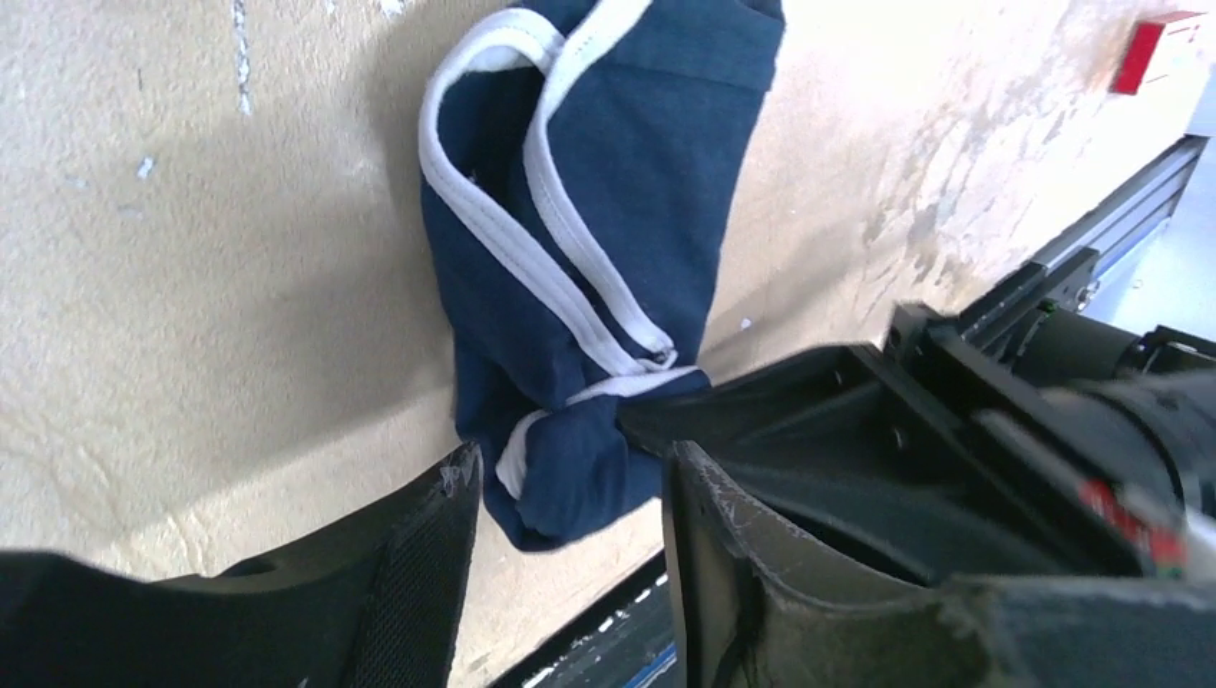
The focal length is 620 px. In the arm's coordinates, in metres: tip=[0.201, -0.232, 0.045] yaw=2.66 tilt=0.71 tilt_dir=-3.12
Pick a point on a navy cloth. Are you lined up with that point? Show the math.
Navy cloth: pixel (651, 122)
Spot straight below the gripper: (549, 422)
Offset right in the picture ≈ 0.038 m
Offset up in the picture ≈ 0.070 m
Picture right, in the arm's axes = (cos(yaw), sin(yaw)) = (cos(2.66), sin(2.66)) = (-0.886, 0.463)
Picture up, in the arm's axes = (-sin(yaw), cos(yaw)) = (-0.463, -0.886)
Move = offset right × picture right + offset up × picture up = 0.038 × (-0.886, 0.463) + 0.070 × (-0.463, -0.886) = (-0.066, -0.044) m
New position = tip + move = (0.201, -0.232) + (-0.066, -0.044) = (0.135, -0.276) m
Length of the move = √((-0.066)² + (-0.044)²) = 0.079 m
Lined up (within 0.02 m)? 0.079 ≥ 0.02, so no
